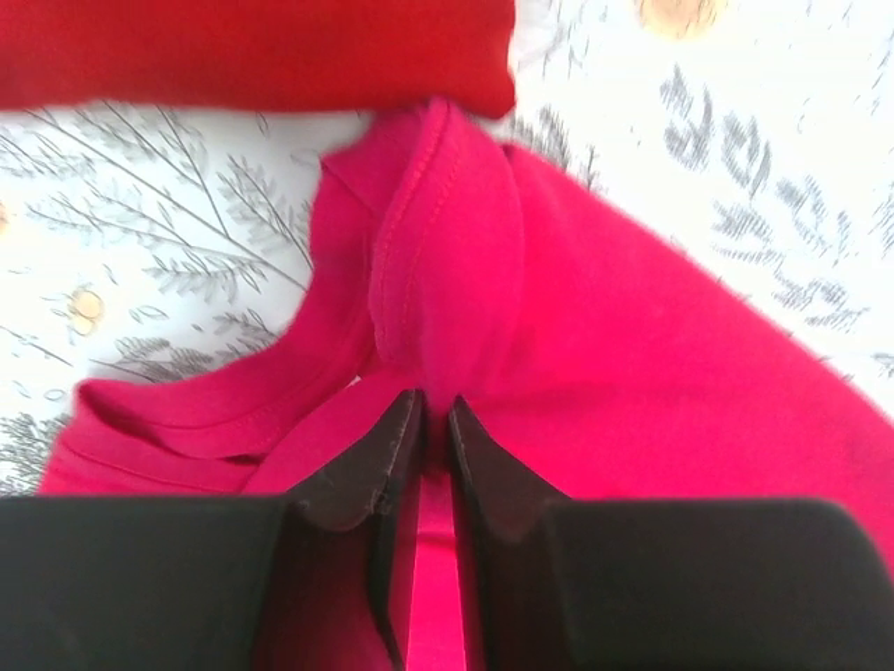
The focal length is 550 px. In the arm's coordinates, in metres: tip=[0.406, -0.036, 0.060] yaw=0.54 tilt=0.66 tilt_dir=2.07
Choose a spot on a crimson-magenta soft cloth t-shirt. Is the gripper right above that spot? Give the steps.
Crimson-magenta soft cloth t-shirt: pixel (477, 278)
Spot straight below the gripper: (430, 406)
Offset right in the image ≈ 0.012 m
Offset up in the image ≈ 0.034 m
Image right, in the arm's axes = (cos(yaw), sin(yaw)) = (cos(0.54), sin(0.54)) = (0.858, 0.514)
Image up, in the arm's axes = (-sin(yaw), cos(yaw)) = (-0.514, 0.858)
Move = offset right * image right + offset up * image up = 0.012 * (0.858, 0.514) + 0.034 * (-0.514, 0.858) = (-0.007, 0.035) m
New position = tip + move = (0.406, -0.036) + (-0.007, 0.035) = (0.399, -0.001) m
Length of the move = sqrt((-0.007)^2 + 0.035^2) = 0.036 m
Lined up (within 0.02 m)? 0.036 >= 0.02, so no
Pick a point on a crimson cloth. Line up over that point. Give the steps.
Crimson cloth: pixel (266, 55)
Spot straight below the gripper: (430, 406)
Offset right in the image ≈ -0.047 m
Offset up in the image ≈ 0.096 m
Image right, in the arm's axes = (cos(yaw), sin(yaw)) = (cos(0.54), sin(0.54)) = (0.858, 0.514)
Image up, in the arm's axes = (-sin(yaw), cos(yaw)) = (-0.514, 0.858)
Move = offset right * image right + offset up * image up = -0.047 * (0.858, 0.514) + 0.096 * (-0.514, 0.858) = (-0.090, 0.058) m
New position = tip + move = (0.406, -0.036) + (-0.090, 0.058) = (0.316, 0.022) m
Length of the move = sqrt((-0.090)^2 + 0.058^2) = 0.107 m
Lined up before moving (within 0.02 m)? 0.107 >= 0.02, so no
